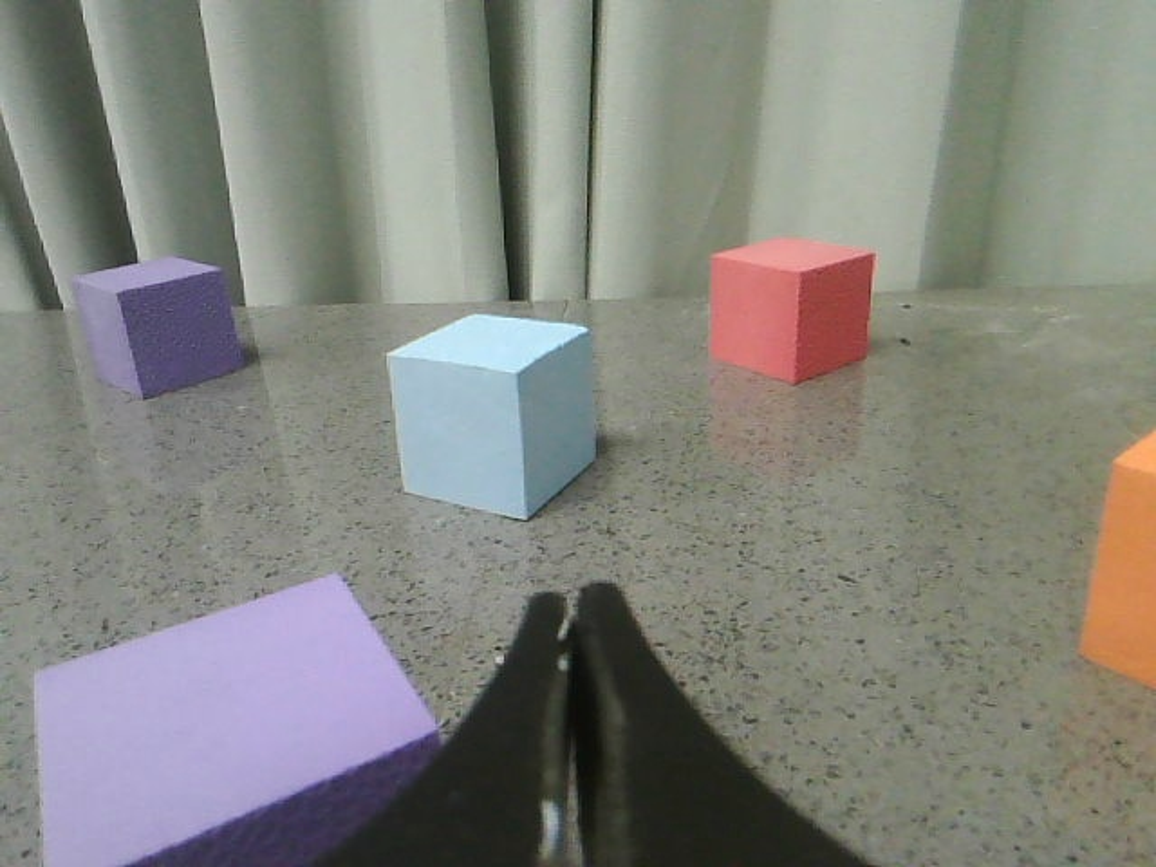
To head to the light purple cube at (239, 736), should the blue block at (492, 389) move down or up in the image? down
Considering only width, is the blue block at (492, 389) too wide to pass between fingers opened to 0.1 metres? no
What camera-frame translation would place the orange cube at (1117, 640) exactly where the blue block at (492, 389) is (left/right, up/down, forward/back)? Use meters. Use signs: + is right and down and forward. -0.18, -0.07, +0.08
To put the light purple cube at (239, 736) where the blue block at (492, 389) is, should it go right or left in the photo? right
